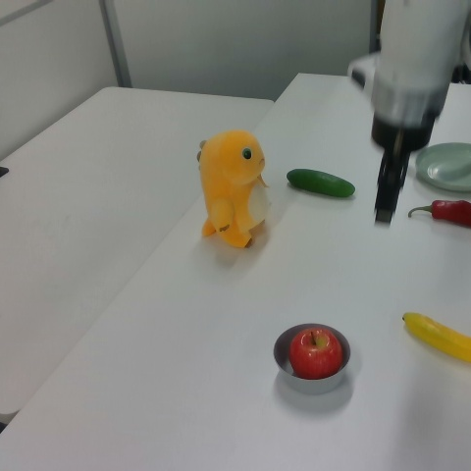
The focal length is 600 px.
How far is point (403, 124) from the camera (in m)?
0.738
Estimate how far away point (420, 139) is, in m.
0.732
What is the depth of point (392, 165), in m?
0.761
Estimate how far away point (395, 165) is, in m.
0.761
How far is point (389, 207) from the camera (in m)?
0.773
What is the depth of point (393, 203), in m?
0.761
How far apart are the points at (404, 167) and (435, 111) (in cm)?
10.3
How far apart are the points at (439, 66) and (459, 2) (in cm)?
7.2
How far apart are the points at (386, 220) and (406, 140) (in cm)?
12.4
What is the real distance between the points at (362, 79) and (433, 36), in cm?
13.4
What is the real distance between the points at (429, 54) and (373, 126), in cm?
13.8
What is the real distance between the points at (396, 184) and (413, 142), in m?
0.055
